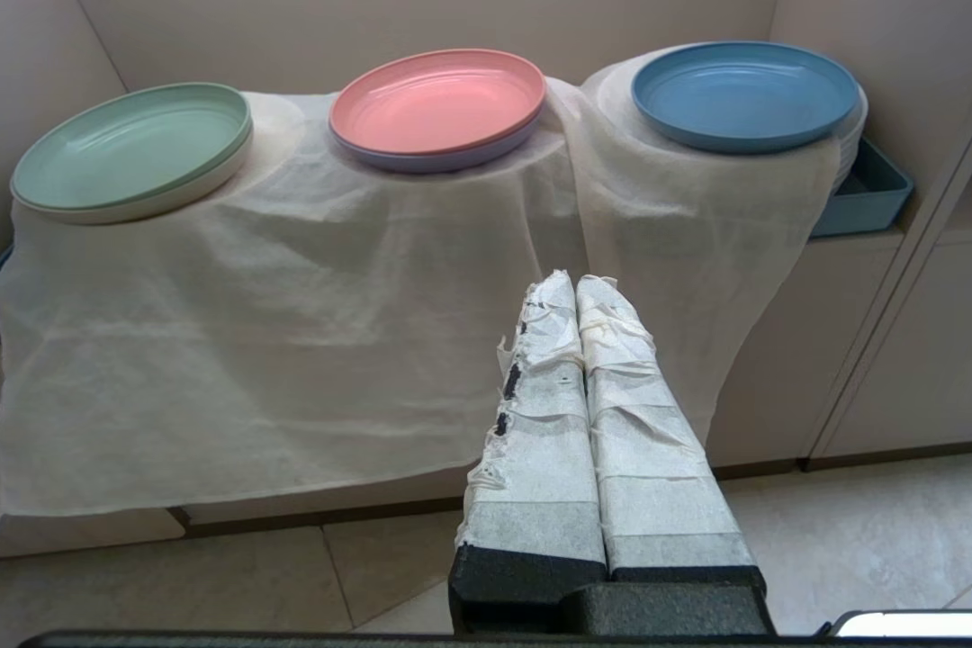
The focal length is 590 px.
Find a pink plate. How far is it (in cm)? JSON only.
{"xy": [446, 100], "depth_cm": 56.0}
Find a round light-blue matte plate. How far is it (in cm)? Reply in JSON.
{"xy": [751, 97], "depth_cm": 55.3}
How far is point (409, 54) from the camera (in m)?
0.718
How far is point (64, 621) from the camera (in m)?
0.749
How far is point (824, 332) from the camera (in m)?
0.600
